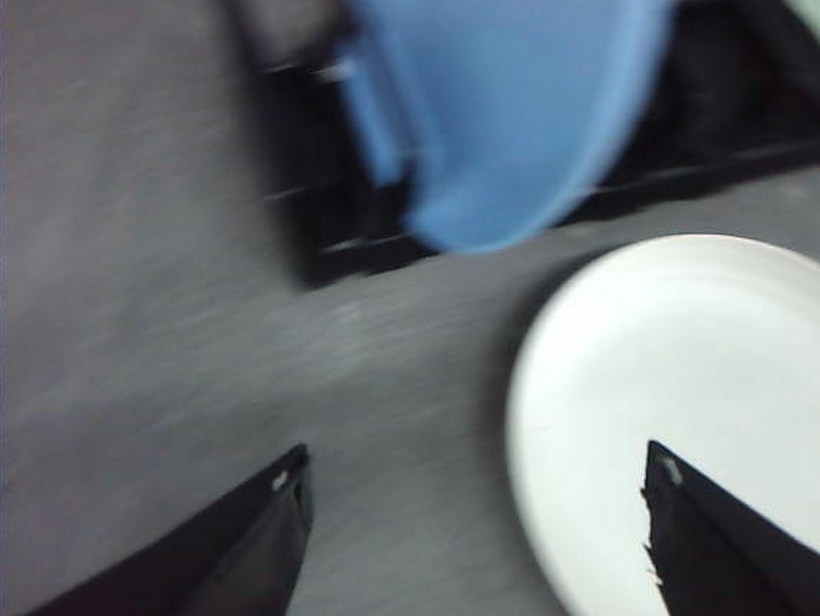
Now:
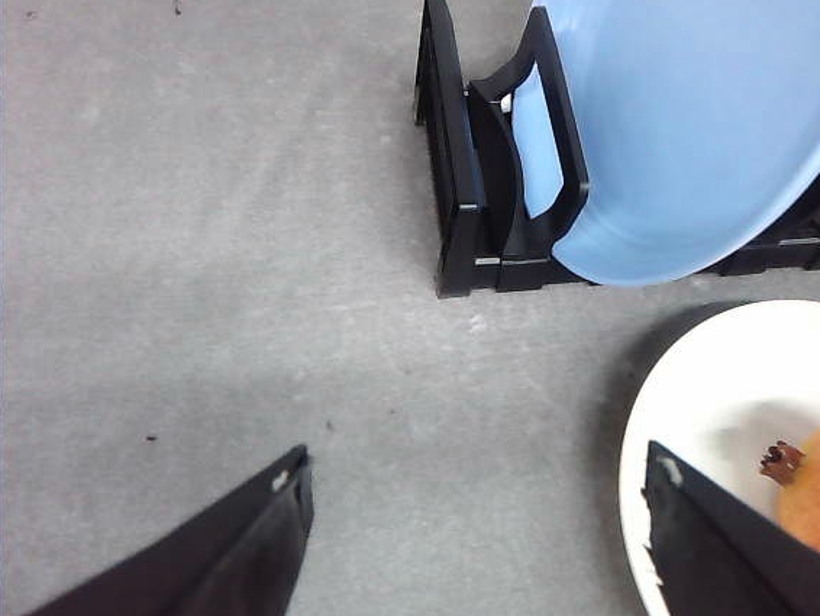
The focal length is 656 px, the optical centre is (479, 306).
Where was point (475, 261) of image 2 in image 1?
[333, 247]
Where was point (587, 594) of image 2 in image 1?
[502, 574]
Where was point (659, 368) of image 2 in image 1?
[543, 328]
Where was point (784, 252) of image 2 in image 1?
[656, 187]
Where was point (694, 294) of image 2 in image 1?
[575, 243]
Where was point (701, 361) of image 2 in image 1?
[587, 312]
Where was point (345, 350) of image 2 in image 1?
[204, 367]
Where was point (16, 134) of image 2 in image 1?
out of view
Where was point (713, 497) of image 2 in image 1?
on the gripper
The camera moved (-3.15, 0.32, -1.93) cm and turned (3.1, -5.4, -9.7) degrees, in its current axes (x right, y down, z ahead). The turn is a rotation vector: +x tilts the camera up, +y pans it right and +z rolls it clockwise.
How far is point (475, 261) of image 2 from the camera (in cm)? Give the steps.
Match in image 1: (333, 247)
Lens distortion: small
With the camera's turn undone = (333, 247) rotated by (-3.1, 5.4, 9.7) degrees = (406, 265)
Shift in x = 406 − 475 = -69 px
Pixels from centre = 406 − 479 = -73 px
Depth = (focal length × move right − pixels from centre × move ahead) ÷ shift = (656 × (-3.15) − (-73) × (-1.93)) ÷ (-69) = (-2066.4 − 140.89) ÷ (-69) = -2207.29 ÷ (-69) = 32.0 cm
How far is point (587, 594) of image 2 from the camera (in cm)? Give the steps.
Match in image 1: (502, 574)
Lens distortion: small
With the camera's turn undone = (502, 574) rotated by (-3.1, 5.4, 9.7) degrees = (515, 623)
Shift in x = 515 − 587 = -72 px
Pixels from centre = 515 − 479 = 36 px
Depth = (focal length × move right − pixels from centre × move ahead) ÷ shift = (656 × (-3.15) − 36 × (-1.93)) ÷ (-72) = (-2066.4 − (-69.48)) ÷ (-72) = -1996.92 ÷ (-72) = 27.7 cm
